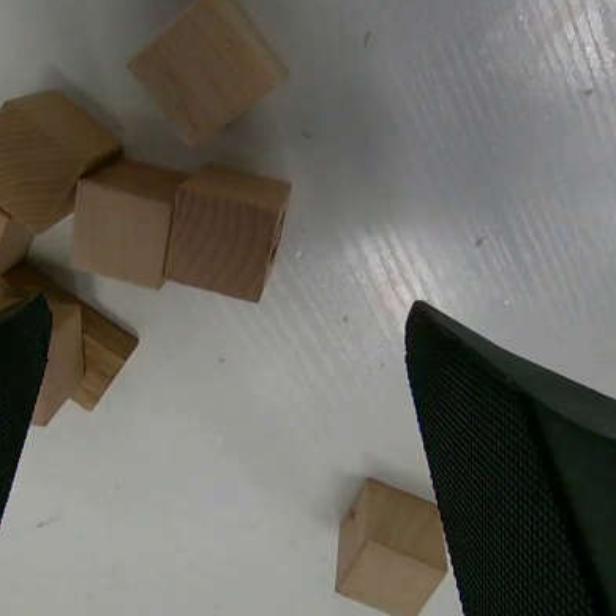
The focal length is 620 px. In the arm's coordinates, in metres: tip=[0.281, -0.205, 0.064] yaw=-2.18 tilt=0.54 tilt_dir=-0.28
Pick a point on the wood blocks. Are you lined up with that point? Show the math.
Wood blocks: at (174, 221)
Where the gripper would land: (250, 262)
Error right in the image ≈ -0.023 m
Error up in the image ≈ 0.011 m
Image right, in the arm's axes = (cos(yaw), sin(yaw)) = (cos(-2.18), sin(-2.18)) = (-0.572, -0.820)
Image up, in the arm's axes = (-sin(yaw), cos(yaw)) = (0.820, -0.572)
Move = error right * image right + error up * image up = -0.023 * (-0.572, -0.820) + 0.011 * (0.820, -0.572) = (0.022, 0.013) m
New position = tip + move = (0.281, -0.205) + (0.022, 0.013) = (0.303, -0.192) m
Distance to move = sqrt(0.022^2 + 0.013^2) = 0.026 m
Lined up (within 0.02 m)? 0.026 >= 0.02, so no
